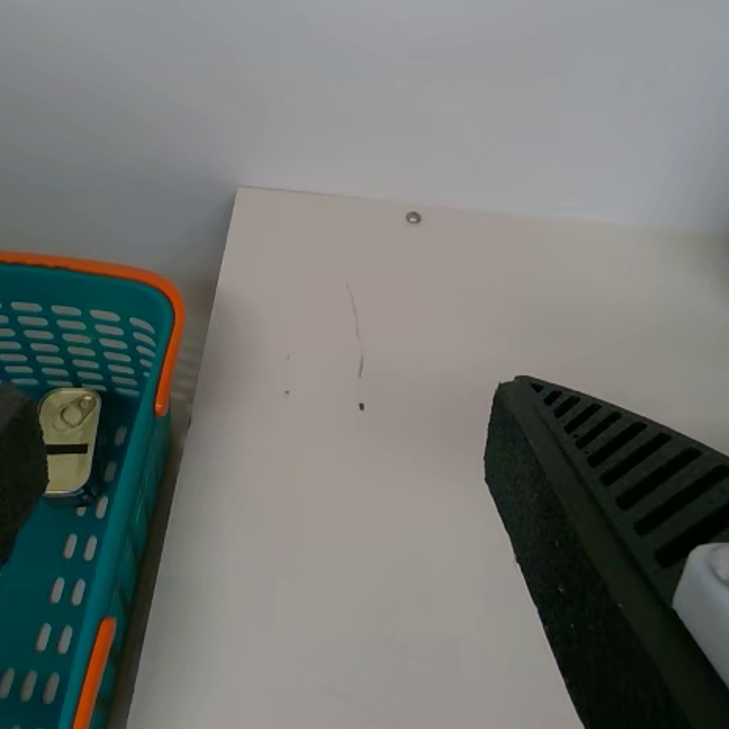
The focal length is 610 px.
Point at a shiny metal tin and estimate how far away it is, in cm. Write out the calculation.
Position in the image: (69, 426)
Edge pixels: (70, 388), (70, 495)
Size in the image = 495 - 388 = 107 px
Physical size ~ 9.9 cm
Distance = focal length * physical size / size in the image = 610 * 9.9 / 107 = 56.4 cm
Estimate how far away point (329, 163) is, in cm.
56.3
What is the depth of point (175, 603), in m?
0.390
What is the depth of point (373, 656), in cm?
37.9
